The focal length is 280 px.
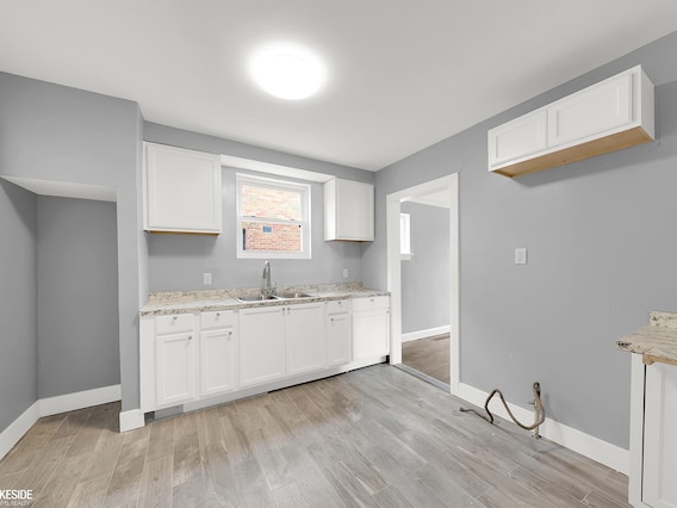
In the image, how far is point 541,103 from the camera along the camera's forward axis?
2.11 m

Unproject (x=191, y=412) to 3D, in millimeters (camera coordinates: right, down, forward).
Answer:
(-1281, 1378, 2487)

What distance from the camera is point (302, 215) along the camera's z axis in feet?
12.4

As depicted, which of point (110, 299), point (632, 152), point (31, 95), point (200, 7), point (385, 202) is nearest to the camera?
point (200, 7)

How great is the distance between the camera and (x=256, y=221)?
3426 mm

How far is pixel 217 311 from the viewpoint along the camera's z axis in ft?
8.28

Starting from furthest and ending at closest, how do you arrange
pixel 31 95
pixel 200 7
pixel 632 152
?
pixel 31 95 > pixel 632 152 > pixel 200 7

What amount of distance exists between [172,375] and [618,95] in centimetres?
353

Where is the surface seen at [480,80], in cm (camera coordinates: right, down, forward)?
(100, -121, 197)

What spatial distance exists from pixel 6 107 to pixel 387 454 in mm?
3476

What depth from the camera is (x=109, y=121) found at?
221 centimetres

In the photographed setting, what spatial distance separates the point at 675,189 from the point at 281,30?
7.67 feet

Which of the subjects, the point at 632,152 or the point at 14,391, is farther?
the point at 14,391

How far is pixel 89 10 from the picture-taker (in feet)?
4.70

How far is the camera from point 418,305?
15.4 feet

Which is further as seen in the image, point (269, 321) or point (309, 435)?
point (269, 321)

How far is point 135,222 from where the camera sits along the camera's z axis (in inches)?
89.2

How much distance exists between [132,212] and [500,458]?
3193 millimetres

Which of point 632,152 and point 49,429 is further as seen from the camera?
point 49,429

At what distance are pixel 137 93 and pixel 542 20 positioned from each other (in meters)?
2.68

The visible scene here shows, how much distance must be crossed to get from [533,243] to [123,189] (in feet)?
10.6

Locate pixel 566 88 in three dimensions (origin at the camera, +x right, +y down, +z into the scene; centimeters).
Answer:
(162, -117, 198)

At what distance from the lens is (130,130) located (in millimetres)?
2263
